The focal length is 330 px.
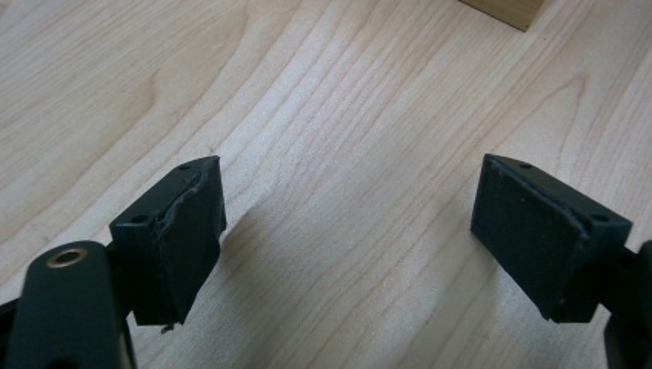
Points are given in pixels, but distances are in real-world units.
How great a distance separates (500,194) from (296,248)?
5.8 cm

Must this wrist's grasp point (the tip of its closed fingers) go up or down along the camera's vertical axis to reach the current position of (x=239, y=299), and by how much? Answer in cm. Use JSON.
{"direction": "down", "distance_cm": 2.6}

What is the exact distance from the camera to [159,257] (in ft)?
0.202

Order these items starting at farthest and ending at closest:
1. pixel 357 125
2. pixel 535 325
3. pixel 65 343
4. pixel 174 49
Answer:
pixel 174 49 → pixel 357 125 → pixel 535 325 → pixel 65 343

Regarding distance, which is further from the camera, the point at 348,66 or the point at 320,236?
the point at 348,66

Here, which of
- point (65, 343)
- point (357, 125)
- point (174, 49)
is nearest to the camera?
point (65, 343)

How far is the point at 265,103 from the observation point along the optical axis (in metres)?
0.125

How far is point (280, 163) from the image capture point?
4.47 inches

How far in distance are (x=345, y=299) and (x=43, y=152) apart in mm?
119

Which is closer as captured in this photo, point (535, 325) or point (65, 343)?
point (65, 343)

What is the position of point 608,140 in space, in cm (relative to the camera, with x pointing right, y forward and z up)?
(9.6, 11.1, 1.5)

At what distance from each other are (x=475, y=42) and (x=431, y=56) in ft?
0.065

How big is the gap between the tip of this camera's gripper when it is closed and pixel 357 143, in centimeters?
2.1

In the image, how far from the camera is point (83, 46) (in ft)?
0.467

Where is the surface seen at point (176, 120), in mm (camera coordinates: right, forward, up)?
(-55, 123, 24)

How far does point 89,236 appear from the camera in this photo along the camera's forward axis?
106 millimetres

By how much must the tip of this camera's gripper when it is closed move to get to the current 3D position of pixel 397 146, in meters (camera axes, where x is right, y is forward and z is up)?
(0.014, 0.002, 0.019)

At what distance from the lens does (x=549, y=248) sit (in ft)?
0.210

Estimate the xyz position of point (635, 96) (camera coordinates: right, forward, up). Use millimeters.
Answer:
(111, 118, 31)

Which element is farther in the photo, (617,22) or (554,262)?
(617,22)

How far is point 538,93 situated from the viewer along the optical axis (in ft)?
0.397

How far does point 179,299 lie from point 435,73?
0.114 meters

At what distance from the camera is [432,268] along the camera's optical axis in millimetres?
96

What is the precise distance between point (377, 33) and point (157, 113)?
0.093 m

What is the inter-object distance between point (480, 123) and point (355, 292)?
0.073 meters

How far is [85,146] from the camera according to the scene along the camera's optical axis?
0.120 meters

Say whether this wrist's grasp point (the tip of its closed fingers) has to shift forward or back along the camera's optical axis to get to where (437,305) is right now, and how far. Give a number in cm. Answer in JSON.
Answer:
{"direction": "back", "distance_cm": 2.0}
